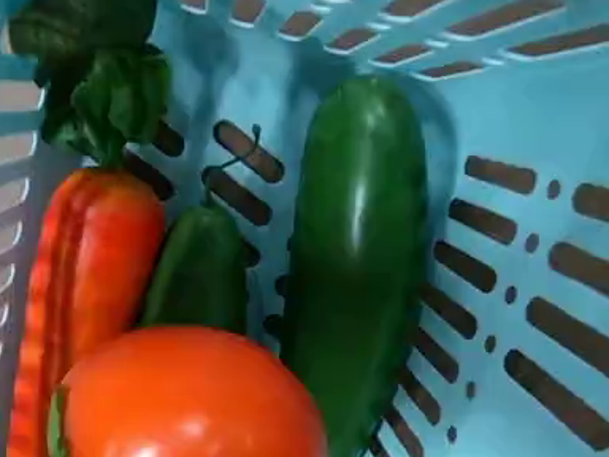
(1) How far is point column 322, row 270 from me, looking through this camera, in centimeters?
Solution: Approx. 22.6 cm.
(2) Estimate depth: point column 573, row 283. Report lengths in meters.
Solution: Approx. 0.174 m.
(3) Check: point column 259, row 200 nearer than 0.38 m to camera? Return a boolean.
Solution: True
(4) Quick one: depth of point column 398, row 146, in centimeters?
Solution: Approx. 22.0 cm.
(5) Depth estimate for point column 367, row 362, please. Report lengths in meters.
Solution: Approx. 0.228 m.
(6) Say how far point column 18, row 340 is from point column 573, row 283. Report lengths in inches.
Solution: Approx. 8.0 in.
